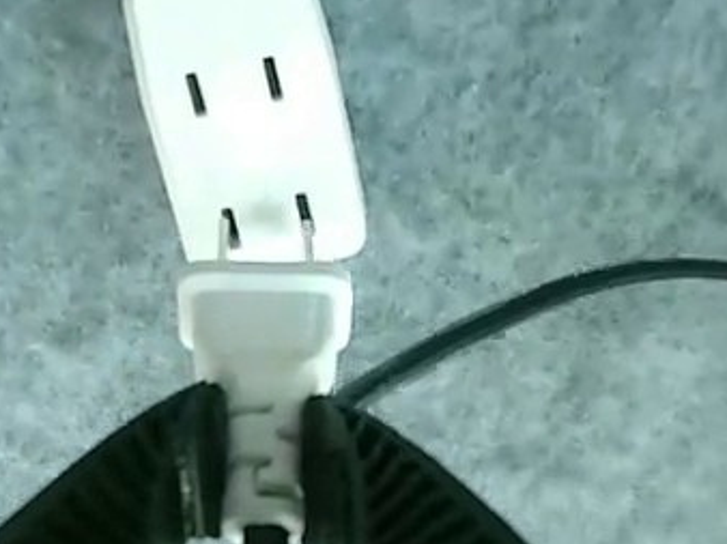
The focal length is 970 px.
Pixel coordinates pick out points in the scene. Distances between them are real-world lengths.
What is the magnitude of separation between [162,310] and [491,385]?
66 mm

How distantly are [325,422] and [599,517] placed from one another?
0.108m

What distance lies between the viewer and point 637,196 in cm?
17.5

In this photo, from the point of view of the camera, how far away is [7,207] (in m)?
0.173

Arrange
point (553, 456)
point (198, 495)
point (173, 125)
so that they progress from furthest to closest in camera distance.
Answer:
point (553, 456) > point (173, 125) > point (198, 495)

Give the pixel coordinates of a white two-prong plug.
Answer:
(261, 330)

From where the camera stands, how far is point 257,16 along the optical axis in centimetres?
14.6

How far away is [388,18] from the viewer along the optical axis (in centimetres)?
16.0

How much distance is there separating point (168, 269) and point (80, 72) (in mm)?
40

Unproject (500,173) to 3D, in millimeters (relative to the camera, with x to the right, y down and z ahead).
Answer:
(24, -18, 173)

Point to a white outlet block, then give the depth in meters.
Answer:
(246, 108), 0.151 meters

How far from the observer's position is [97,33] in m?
0.160

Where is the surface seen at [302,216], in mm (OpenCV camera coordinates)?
(-10, -9, 159)

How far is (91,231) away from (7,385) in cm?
3.9

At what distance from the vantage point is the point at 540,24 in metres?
0.161

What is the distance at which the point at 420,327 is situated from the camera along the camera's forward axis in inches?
7.34

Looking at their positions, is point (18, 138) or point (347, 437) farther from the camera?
point (18, 138)

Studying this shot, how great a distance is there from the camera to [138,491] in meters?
0.106

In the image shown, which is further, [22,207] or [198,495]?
[22,207]
